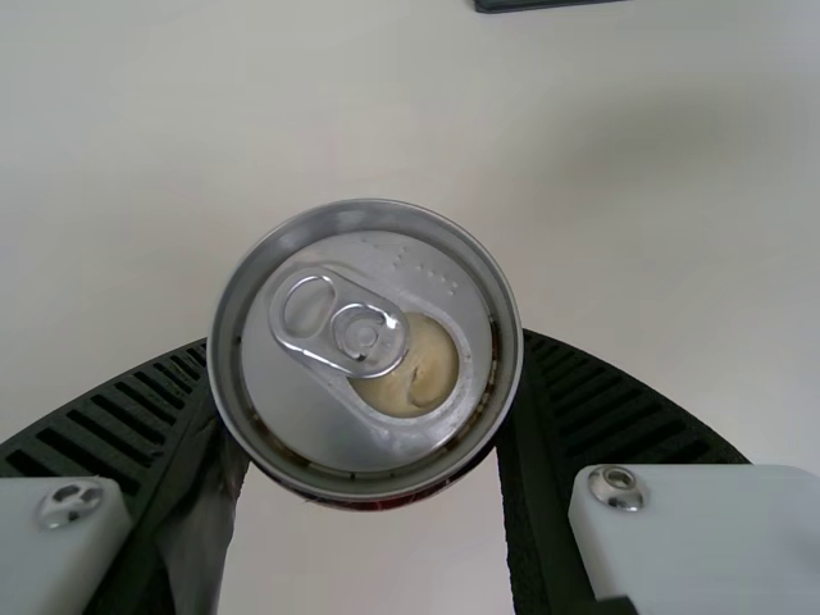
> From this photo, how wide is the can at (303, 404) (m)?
0.062 m.
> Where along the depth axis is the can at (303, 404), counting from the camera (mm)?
99 mm.
